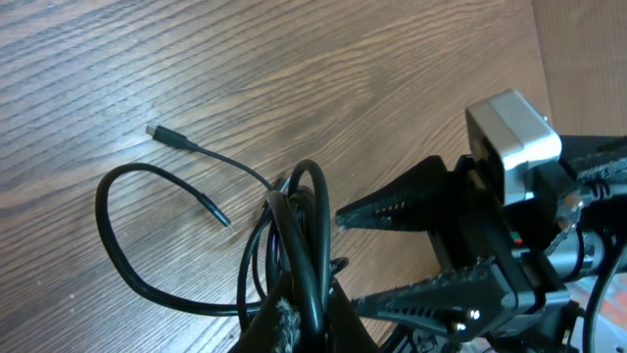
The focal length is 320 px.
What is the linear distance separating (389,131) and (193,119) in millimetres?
251

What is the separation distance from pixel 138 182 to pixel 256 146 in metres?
0.108

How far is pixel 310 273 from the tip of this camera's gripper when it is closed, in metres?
0.017

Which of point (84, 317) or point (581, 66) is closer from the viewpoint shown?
point (84, 317)

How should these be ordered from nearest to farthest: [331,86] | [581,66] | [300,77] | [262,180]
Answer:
[262,180], [300,77], [331,86], [581,66]

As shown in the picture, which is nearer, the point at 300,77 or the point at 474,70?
the point at 300,77

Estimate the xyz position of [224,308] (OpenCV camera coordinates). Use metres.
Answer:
(-0.078, 0.114, 0.277)

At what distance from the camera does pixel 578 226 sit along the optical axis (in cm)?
18.2

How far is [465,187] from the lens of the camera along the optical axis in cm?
20.0

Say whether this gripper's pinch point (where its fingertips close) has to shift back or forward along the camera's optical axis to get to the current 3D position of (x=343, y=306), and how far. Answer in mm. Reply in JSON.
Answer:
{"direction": "back", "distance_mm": 24}

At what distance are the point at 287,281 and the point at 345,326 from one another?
0.081 feet

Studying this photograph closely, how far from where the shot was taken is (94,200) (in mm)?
237

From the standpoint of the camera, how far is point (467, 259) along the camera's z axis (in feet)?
0.641

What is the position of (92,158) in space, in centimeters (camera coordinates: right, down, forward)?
(-16.5, -1.4, 23.5)

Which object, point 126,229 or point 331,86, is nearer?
point 126,229

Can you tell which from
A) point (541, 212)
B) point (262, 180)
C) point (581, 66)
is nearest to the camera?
point (541, 212)

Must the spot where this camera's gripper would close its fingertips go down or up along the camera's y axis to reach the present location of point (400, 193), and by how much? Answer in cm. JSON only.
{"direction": "up", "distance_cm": 2.3}

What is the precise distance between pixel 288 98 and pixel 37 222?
23.0 cm

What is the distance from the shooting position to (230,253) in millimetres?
300

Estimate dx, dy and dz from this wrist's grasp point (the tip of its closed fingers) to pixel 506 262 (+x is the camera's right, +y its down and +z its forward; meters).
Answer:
(0.099, 0.010, 0.067)

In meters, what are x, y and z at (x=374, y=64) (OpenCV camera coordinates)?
(0.077, -0.143, 0.404)

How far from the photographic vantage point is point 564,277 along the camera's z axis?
0.188 meters

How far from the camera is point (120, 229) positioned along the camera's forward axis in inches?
9.73

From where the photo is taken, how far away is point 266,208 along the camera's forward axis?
31.7 cm

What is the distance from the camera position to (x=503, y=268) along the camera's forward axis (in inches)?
6.32

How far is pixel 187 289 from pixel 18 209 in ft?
0.440

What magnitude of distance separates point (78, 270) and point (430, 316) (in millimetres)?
246
